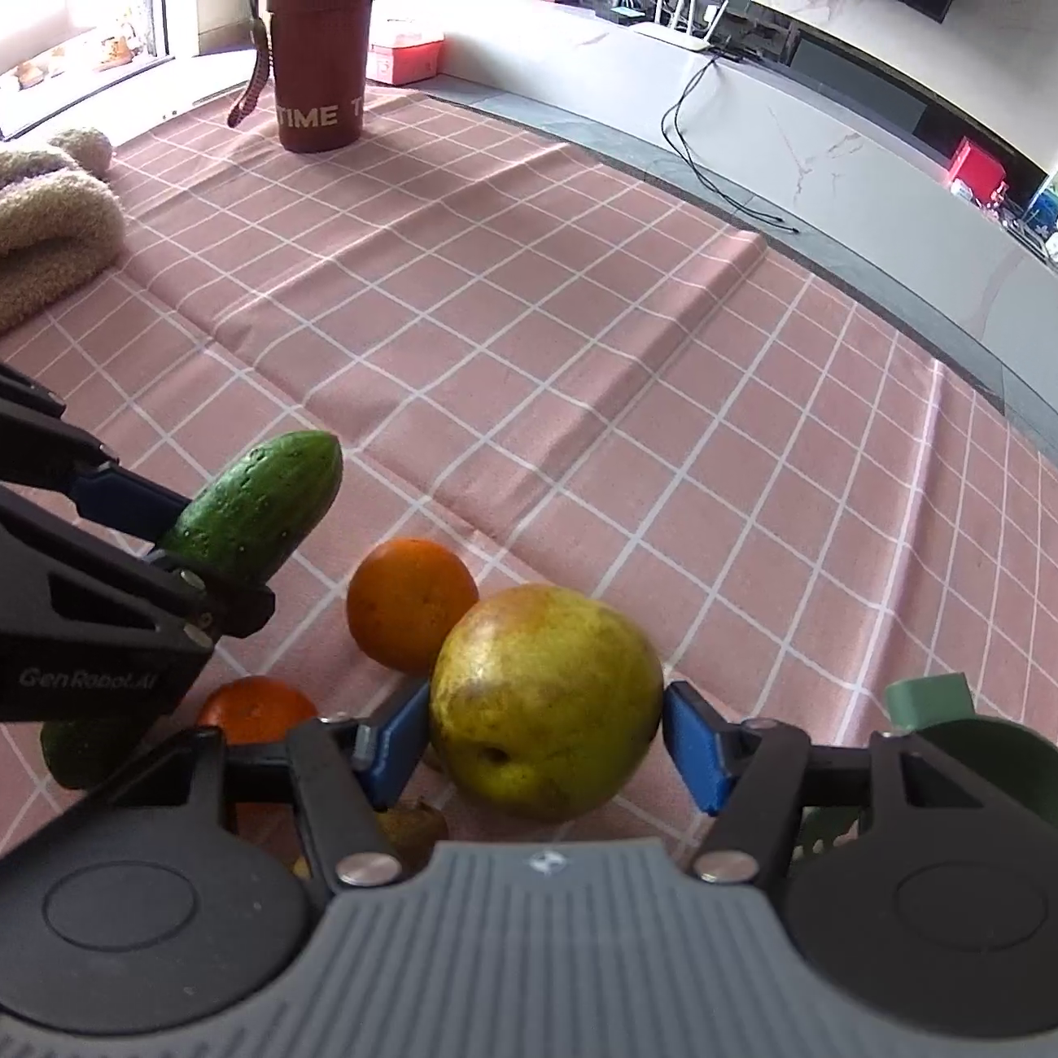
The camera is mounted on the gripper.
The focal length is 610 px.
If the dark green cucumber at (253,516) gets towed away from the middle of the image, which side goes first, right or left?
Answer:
left
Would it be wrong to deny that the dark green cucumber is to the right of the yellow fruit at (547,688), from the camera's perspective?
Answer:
no
